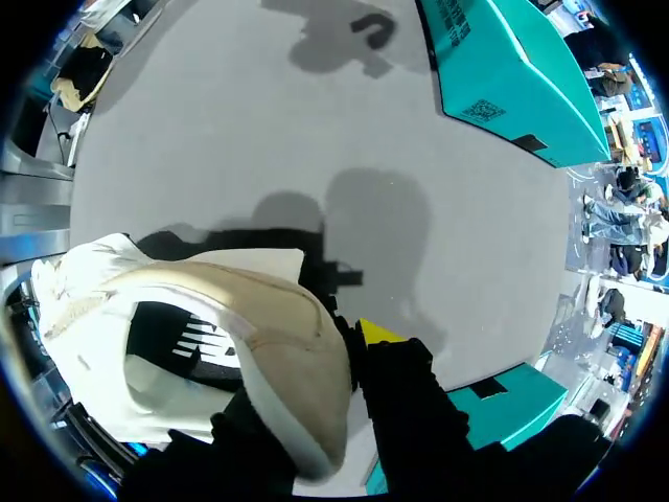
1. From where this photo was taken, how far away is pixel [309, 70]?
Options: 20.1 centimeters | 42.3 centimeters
20.1 centimeters
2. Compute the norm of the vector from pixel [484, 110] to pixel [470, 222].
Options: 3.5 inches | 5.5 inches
5.5 inches
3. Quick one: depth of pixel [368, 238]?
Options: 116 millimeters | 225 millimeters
225 millimeters
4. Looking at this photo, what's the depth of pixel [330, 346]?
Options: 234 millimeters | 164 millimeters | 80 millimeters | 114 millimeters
80 millimeters
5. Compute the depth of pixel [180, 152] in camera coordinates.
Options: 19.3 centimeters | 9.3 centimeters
19.3 centimeters
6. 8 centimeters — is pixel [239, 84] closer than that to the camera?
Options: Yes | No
No
